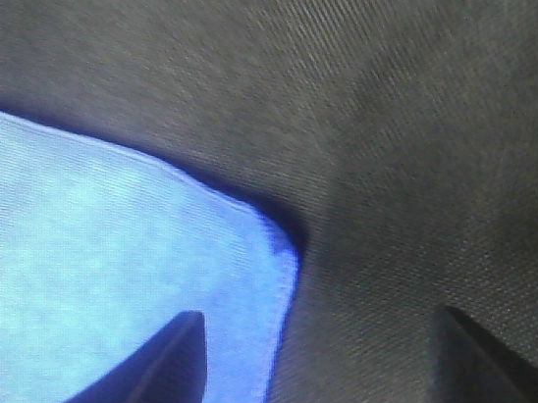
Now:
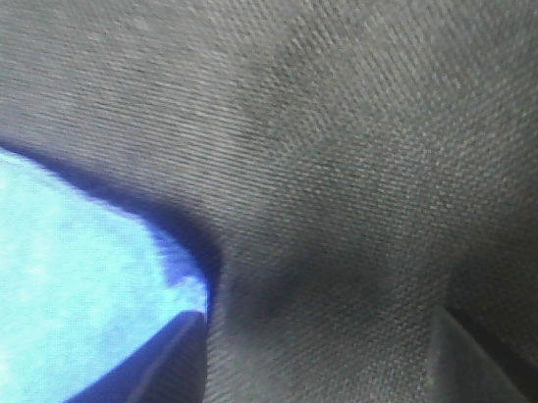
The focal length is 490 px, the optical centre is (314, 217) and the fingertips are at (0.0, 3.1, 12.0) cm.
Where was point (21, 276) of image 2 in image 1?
[147, 250]
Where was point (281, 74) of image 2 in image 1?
[360, 95]
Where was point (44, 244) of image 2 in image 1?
[167, 225]
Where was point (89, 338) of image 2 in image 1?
[199, 300]
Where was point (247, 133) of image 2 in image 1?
[332, 141]
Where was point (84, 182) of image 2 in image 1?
[202, 178]
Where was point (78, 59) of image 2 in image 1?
[200, 82]
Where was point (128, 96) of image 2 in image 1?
[238, 111]
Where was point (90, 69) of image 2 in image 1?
[210, 90]
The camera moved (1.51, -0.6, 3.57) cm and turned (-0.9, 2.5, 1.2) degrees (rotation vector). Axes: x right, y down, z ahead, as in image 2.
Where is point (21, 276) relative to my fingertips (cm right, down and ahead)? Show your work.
In image 1: (147, 250)
Lens distortion: small
With the camera's turn undone = (147, 250) rotated by (0.9, -2.5, -1.2) degrees = (124, 247)
Parallax in x = 124 − 21 = 103 px
Pixels from centre = 124 − 314 = -190 px
Depth = (focal length × move right − pixels from centre × move ahead) / parallax = (490 × 1.51 − (-190) × 3.57) / 103 = (739.9 − (-678.3)) / 103 = 1418.2 / 103 = 13.8 cm
Right of the camera ≈ -8.1 cm
Down from the camera ≈ 1.7 cm
From the fingertips = (right, down, depth) − fingertips = (-8.1, 1.7, 13.8) − (0.0, 3.1, 12.0) = (-8.1, -1.4, 1.8) cm
Between the fingers? no
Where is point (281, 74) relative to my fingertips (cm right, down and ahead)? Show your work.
In image 1: (360, 95)
Lens distortion: small
With the camera's turn undone = (360, 95) rotated by (0.9, -2.5, -1.2) degrees = (336, 86)
Parallax in x = 336 − 281 = 55 px
Pixels from centre = 336 − 314 = 22 px
Depth = (focal length × move right − pixels from centre × move ahead) / parallax = (490 × 1.51 − 22 × 3.57) / 55 = (739.9 − 78.54) / 55 = 661.36 / 55 = 12.0 cm
Right of the camera = (x − centre x) × depth / focal length = (281 − 314) × 12.0 / 490 = -0.8 cm
Down from the camera = (y − centre y) × depth / focal length = (74 − 217) × 12.0 / 490 = -3.5 cm
From the fingertips = (right, down, depth) − fingertips = (-0.8, -3.5, 12.0) − (0.0, 3.1, 12.0) = (-0.8, -6.6, 0.0) cm
Between the fingers? no
